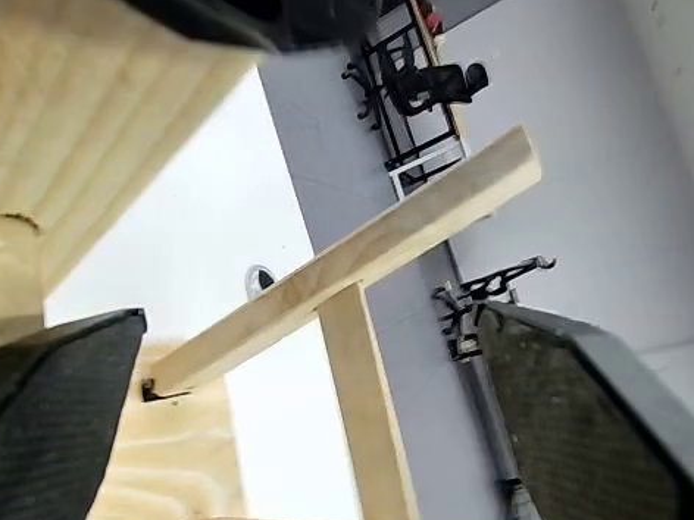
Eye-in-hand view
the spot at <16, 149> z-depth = 3 inches
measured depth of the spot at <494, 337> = 4 inches
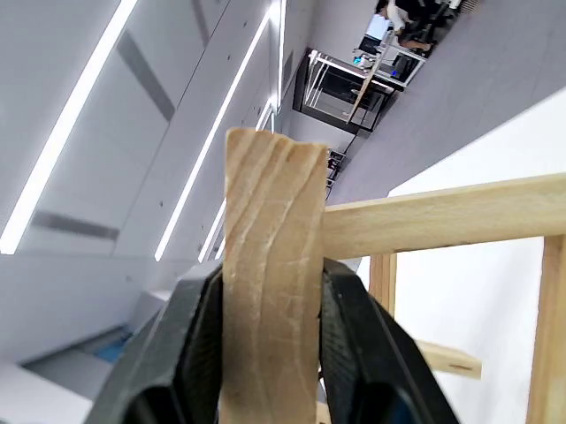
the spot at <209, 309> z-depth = 3 inches
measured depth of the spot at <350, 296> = 3 inches
